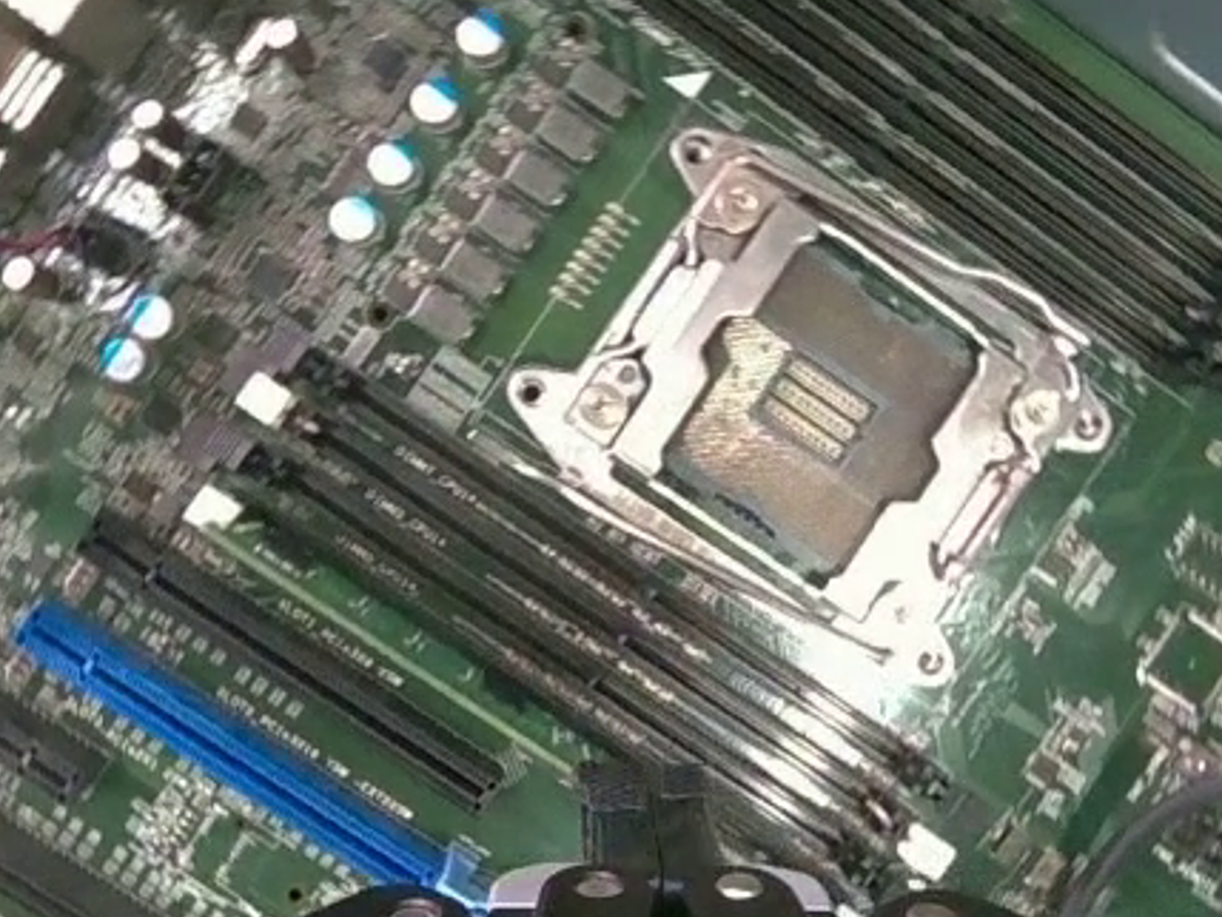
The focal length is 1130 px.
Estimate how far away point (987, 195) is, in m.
0.219
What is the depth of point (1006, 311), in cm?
21.8
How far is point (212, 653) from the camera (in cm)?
21.4
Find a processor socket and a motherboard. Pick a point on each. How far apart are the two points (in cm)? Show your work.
Processor socket: pixel (818, 405), depth ≈ 21.6 cm
Motherboard: pixel (579, 300), depth ≈ 21.6 cm
Offset across the image ≈ 5.0 cm
Depth offset = 21.6 − 21.6 = 0.0 cm
Straight-line distance = √(offset across the image² + depth offset²) = √(5.0² + 0.0²) = 5.0 cm
